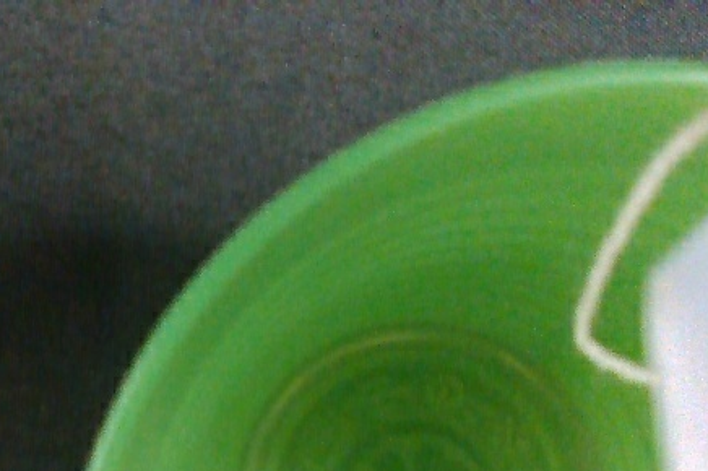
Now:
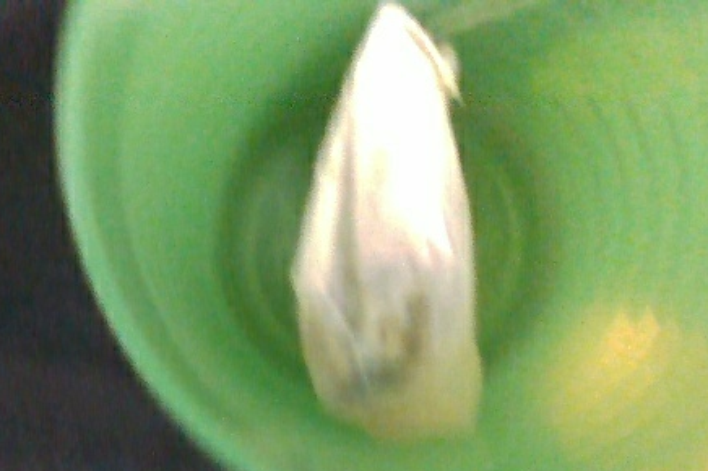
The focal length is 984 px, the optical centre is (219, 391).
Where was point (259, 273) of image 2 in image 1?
out of view
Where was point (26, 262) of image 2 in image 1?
out of view
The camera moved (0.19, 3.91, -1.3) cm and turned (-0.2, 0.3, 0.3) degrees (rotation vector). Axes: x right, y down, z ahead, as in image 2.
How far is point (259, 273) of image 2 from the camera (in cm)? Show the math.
Match in image 1: out of view, so can't triangulate
Depth by eye ~ 15.9 cm
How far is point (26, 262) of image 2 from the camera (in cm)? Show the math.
Match in image 1: out of view, so can't triangulate
Depth by eye ~ 16.2 cm
